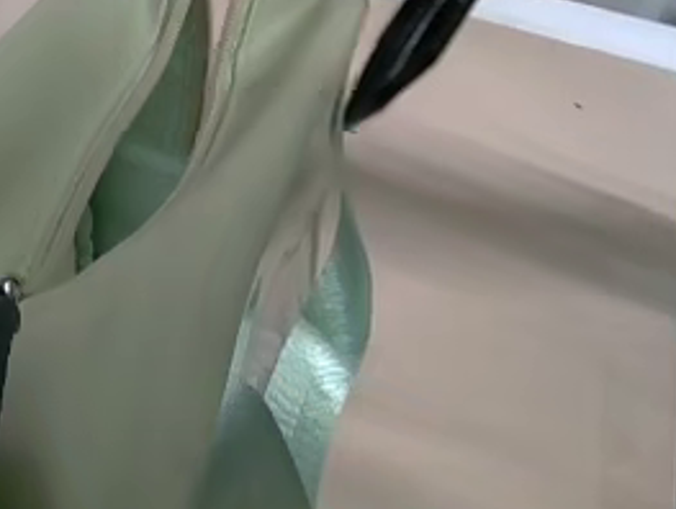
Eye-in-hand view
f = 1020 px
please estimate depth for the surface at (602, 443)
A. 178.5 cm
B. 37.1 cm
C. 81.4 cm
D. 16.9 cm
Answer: B
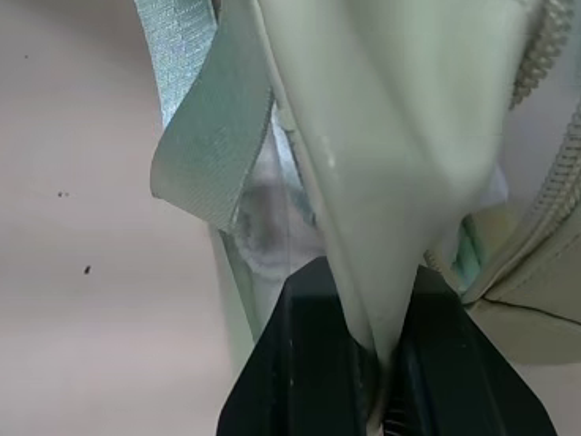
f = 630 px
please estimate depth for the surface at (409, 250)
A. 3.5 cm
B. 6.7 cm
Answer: B
